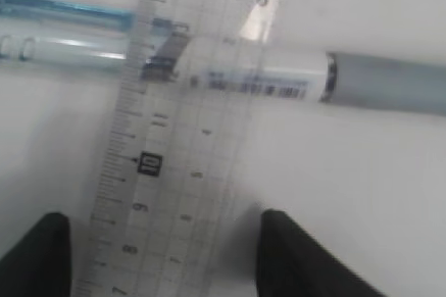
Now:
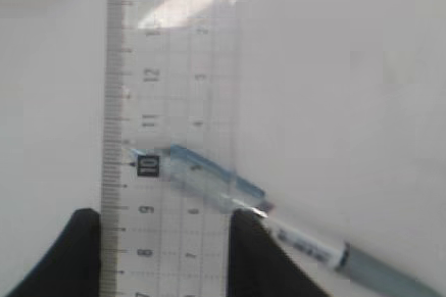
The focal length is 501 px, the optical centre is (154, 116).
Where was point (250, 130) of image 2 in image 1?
out of view
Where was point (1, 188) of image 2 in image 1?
out of view
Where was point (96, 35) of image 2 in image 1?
out of view
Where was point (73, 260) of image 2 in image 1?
on the gripper
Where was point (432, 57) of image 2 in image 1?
out of view
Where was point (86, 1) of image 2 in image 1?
out of view
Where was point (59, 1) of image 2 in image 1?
out of view
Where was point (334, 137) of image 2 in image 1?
out of view
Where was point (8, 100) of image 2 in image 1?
out of view
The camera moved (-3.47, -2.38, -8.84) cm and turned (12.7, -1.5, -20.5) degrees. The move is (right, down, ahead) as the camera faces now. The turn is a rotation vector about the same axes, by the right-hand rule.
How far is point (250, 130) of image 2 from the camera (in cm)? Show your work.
In image 1: out of view, so can't triangulate
Estimated depth ≈ 20.8 cm
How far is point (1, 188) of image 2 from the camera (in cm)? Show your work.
In image 1: out of view, so can't triangulate
Estimated depth ≈ 21.2 cm
